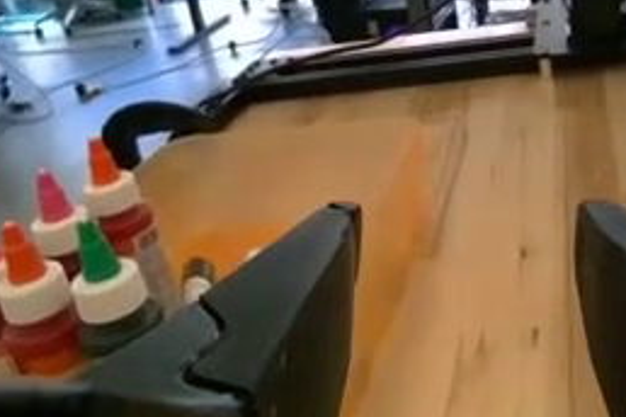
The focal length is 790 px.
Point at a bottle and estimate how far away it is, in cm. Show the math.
Location: (35, 287)
Opposite edges: (0, 304), (70, 294)
Span in the image = √((70 - 0)² + (304 - 294)²) = 71 px
True span ≈ 2.7 cm
Distance from the camera = focal length × true span / span in the image = 790 × 2.7 / 71 = 30.0 cm
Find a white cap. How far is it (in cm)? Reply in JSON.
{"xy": [110, 301], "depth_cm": 30.6}
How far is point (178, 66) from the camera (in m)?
4.151
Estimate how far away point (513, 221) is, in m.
0.493
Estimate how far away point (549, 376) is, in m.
0.355
